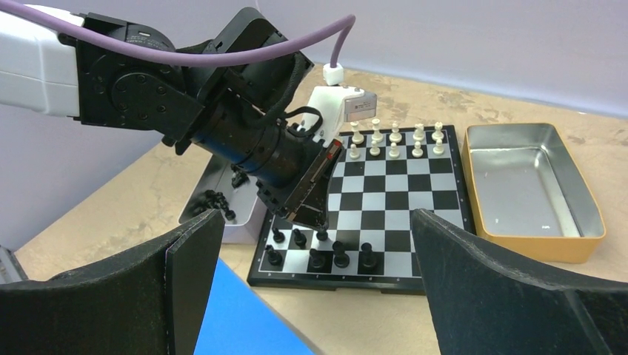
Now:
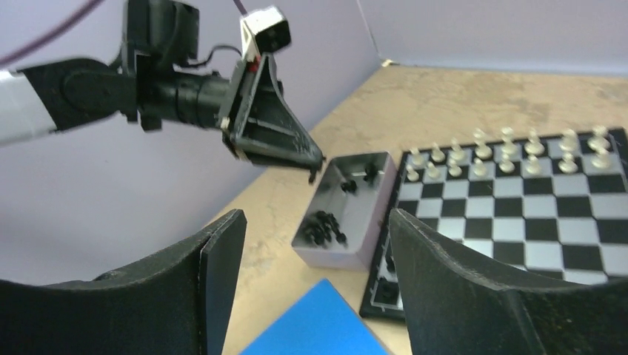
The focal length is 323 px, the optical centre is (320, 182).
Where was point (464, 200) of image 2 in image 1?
[341, 178]
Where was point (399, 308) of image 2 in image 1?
[284, 271]
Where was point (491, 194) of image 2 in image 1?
[362, 174]
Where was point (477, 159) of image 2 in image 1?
[352, 144]
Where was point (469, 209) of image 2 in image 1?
[344, 186]
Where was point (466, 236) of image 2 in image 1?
[341, 207]
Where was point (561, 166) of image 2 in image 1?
[413, 151]
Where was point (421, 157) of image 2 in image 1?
hidden
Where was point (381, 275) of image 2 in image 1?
[268, 245]
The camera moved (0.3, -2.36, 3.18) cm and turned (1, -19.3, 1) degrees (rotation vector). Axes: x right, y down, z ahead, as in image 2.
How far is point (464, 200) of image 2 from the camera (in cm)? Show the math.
Same point in image 1: (341, 178)
Lens distortion: small
With the camera's turn undone = (341, 178) rotated by (-1, 19.3, -1) degrees = (457, 182)
Parallax in y = 182 - 200 = -18 px
Pixels from centre = 182 - 182 = 0 px
Depth = (focal length · move down - pixels from centre · move ahead) / parallax = (323 · (-2.36) - 0 · 3.18) / (-18) = (-762.28 - 0) / (-18) = -762.28 / (-18) = 42.3 cm
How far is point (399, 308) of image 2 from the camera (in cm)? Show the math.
Same point in image 1: (284, 271)
Lens distortion: small
With the camera's turn undone = (284, 271) rotated by (-1, 19.3, -1) degrees = (396, 279)
Parallax in y = 279 - 308 = -29 px
Pixels from centre = 279 - 182 = 97 px
Depth = (focal length · move down - pixels from centre · move ahead) / parallax = (323 · (-2.36) - 97 · 3.18) / (-29) = (-762.28 - 308.46) / (-29) = -1070.74 / (-29) = 36.9 cm
